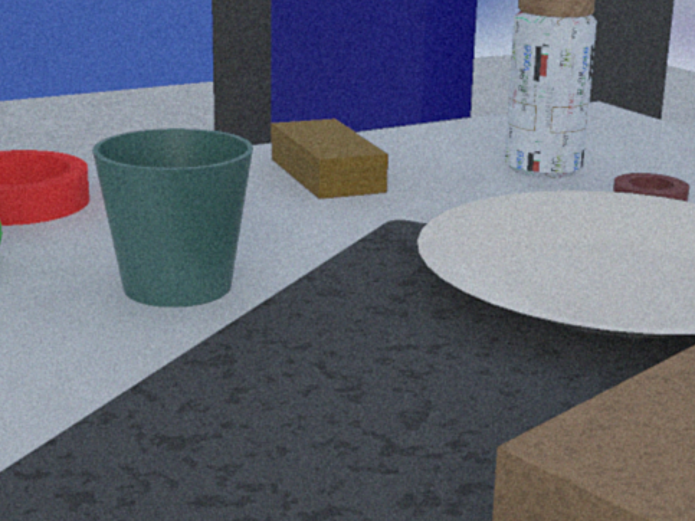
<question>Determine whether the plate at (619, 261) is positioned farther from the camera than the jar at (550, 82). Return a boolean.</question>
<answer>false</answer>
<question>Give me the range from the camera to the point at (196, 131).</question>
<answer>The depth is 27.3 inches.</answer>
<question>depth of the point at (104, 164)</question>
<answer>That's 24.9 inches.</answer>
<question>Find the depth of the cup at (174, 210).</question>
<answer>Approximately 24.7 inches.</answer>
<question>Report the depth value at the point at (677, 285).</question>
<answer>The point at (677, 285) sits about 27.2 inches away.</answer>
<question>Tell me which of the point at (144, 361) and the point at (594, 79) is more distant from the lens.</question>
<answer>The point at (594, 79), I'd say.</answer>
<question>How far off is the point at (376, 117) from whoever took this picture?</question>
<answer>Its depth is about 74.9 inches.</answer>
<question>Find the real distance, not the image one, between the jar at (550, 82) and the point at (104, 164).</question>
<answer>Roughly 15.1 inches.</answer>
